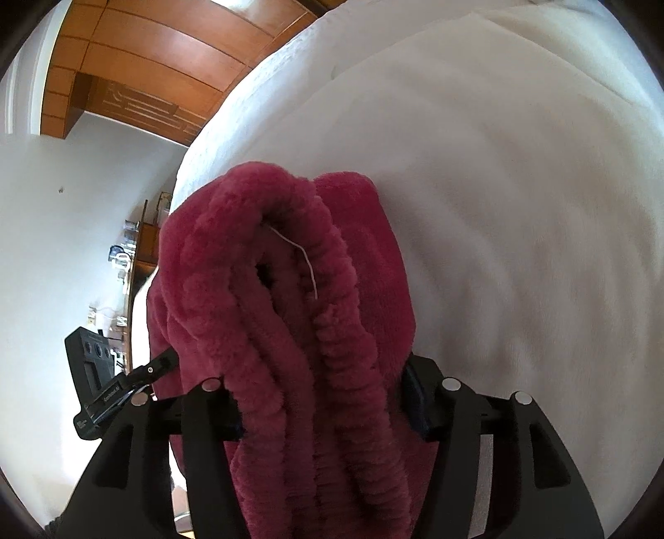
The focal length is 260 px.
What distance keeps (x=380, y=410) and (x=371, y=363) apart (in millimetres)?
18

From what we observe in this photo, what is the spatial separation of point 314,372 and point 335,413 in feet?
0.060

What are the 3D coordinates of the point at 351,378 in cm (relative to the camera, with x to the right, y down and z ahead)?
(0.7, 3.5, 7.9)

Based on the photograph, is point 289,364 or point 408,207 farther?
point 408,207

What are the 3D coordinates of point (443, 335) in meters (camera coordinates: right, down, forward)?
(0.046, 0.026, 0.095)

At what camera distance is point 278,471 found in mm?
73

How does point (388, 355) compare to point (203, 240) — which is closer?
point (203, 240)

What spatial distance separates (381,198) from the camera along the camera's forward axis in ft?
0.414

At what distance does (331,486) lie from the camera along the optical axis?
0.080 meters

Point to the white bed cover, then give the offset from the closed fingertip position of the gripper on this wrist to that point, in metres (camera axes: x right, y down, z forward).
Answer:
(498,207), offset (0.067, -0.063, -0.045)

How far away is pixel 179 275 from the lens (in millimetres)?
68

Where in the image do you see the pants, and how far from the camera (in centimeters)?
(270, 290), 8.3 centimeters

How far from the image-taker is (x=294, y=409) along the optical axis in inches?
3.11

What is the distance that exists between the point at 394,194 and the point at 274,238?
0.071 meters

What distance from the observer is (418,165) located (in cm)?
11.3

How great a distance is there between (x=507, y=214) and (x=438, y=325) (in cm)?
5.4

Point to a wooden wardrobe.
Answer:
(145,54)

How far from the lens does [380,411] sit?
0.078 m

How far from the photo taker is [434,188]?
0.106 m
